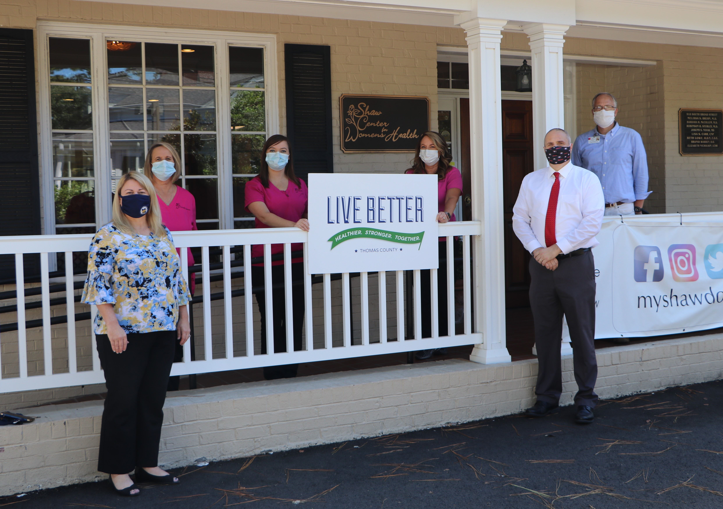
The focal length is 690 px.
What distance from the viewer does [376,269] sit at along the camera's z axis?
4211mm

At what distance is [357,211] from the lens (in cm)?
413

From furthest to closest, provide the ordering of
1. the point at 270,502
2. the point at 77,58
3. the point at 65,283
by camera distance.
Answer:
the point at 77,58 > the point at 65,283 > the point at 270,502

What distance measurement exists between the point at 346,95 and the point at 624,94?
337 cm

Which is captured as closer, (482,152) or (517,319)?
(482,152)

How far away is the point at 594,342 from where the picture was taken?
4.86 metres

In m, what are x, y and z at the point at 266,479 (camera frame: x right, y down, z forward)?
(-0.48, 1.14, 3.46)

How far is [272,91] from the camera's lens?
565cm

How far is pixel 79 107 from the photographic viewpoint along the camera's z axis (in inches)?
204

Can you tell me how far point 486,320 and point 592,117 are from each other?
3.95 m

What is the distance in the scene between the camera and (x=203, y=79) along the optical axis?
18.2 feet

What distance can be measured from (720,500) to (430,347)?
6.02 ft

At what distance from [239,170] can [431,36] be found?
6.91ft

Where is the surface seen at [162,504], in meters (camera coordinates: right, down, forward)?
(-0.92, 1.15, 3.16)

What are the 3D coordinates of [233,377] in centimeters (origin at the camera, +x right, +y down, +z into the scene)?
(-92, 88, 491)

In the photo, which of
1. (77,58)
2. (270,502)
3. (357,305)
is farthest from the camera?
(357,305)

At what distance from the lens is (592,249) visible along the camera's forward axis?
4789mm

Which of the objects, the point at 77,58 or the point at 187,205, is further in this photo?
the point at 77,58

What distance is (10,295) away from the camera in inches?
170

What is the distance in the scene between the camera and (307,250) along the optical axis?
4059 mm

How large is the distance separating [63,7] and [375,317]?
3442mm

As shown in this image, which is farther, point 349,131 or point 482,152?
point 349,131

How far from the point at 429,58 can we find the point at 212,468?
4.06 metres
